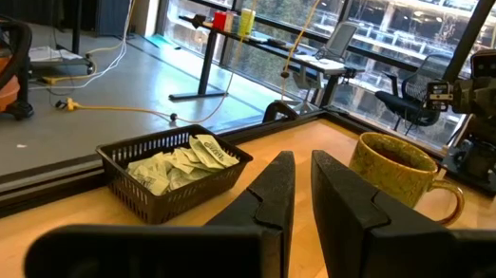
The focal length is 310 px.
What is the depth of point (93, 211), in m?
0.317
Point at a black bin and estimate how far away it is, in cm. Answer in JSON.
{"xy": [155, 208], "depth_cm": 30.1}
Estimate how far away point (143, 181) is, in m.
0.334
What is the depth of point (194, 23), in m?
2.693
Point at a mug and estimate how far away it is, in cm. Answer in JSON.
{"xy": [390, 162], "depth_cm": 36.2}
